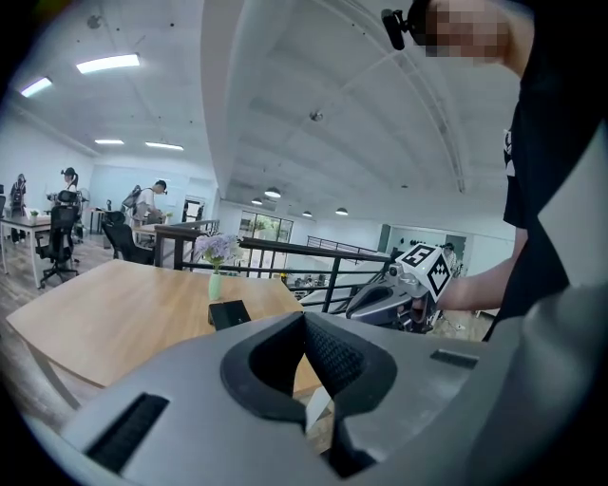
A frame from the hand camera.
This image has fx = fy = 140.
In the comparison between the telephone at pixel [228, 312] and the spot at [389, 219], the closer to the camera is the telephone at pixel [228, 312].
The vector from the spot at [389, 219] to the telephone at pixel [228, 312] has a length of 22 ft.
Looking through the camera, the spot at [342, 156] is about 11 ft away.
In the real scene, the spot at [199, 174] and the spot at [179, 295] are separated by 18 ft, point to point.
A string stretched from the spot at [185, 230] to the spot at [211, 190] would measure 16 ft.
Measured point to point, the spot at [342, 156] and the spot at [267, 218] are 14 ft apart.
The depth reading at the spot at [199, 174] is 13 ft.
